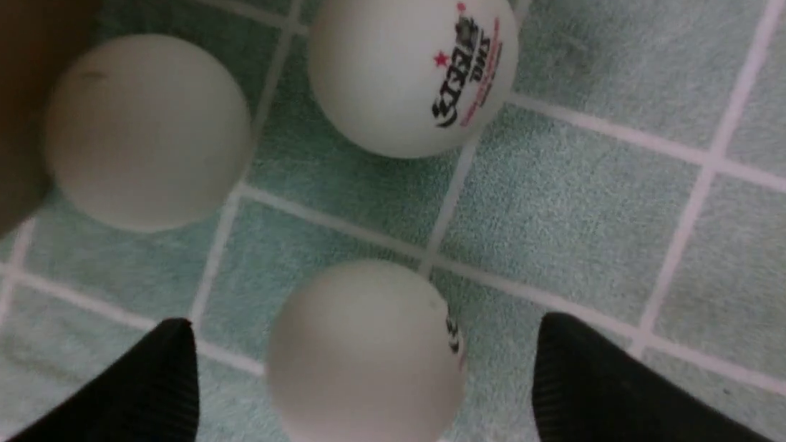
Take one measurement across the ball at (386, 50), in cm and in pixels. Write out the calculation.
Real size: about 3.8 cm
Edges: (308, 50), (517, 50)
Size in the image = 517 - 308 = 209 px
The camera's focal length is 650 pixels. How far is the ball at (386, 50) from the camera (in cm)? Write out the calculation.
Distance = focal length * real size / size in the image = 650 * 3.8 / 209 = 11.8 cm
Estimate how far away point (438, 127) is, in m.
0.114
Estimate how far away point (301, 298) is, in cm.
12.7
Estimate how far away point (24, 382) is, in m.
0.165
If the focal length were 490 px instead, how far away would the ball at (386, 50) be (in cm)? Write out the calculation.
Distance = focal length * real size / size in the image = 490 * 3.8 / 209 = 8.9 cm
